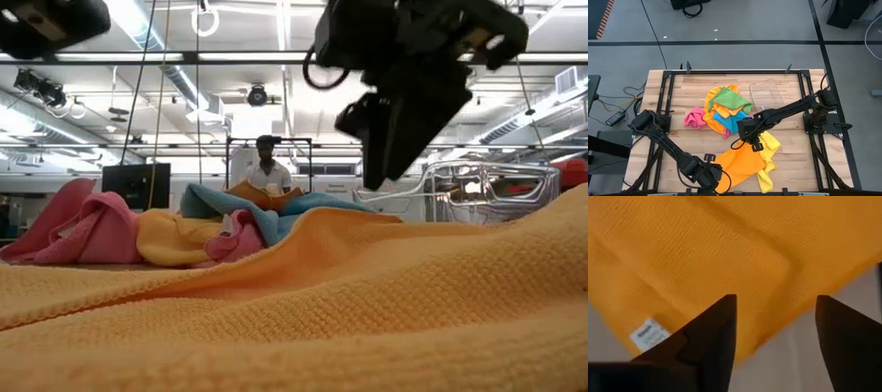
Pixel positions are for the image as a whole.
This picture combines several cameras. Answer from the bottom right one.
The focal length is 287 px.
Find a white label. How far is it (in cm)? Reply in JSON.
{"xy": [651, 334], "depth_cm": 16.6}
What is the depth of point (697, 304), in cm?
15.9
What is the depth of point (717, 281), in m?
0.158
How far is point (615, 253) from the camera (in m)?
0.156
